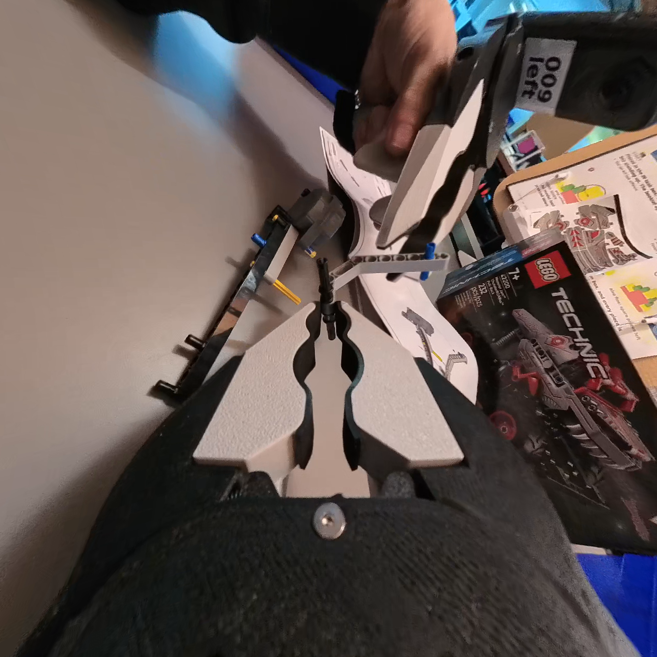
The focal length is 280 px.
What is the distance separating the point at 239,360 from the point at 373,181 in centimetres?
35.6

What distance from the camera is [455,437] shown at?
0.225ft

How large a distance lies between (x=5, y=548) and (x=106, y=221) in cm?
13.1

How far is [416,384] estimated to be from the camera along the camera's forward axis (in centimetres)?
8.4

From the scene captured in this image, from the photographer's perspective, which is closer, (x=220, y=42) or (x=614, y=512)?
(x=614, y=512)

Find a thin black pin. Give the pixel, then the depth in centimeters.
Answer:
(325, 284), 13.5 centimeters

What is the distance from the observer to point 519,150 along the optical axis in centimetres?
173.0

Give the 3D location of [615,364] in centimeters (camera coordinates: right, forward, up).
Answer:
(24.3, 23.4, -3.0)

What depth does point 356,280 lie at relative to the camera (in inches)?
10.02

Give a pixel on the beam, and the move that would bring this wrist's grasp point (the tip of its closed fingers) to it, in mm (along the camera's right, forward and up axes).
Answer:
(390, 263), offset (35, 2, 22)

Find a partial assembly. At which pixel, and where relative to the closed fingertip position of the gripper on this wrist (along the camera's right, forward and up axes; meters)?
[284,245], offset (-0.028, 0.023, 0.039)

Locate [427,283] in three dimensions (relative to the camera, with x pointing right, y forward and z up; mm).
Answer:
(132, 367, 60)

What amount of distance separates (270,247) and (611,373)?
29.8 cm

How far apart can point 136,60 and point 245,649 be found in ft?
0.953

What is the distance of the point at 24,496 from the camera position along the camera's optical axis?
0.295 ft

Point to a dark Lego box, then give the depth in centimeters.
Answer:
[551,355], 26.6 centimeters

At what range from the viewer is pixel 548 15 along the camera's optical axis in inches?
6.30

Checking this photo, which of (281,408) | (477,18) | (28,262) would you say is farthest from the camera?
(477,18)

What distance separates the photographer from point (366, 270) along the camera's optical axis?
16.1cm

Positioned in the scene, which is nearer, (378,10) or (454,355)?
(378,10)

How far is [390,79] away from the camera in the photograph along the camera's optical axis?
184 millimetres
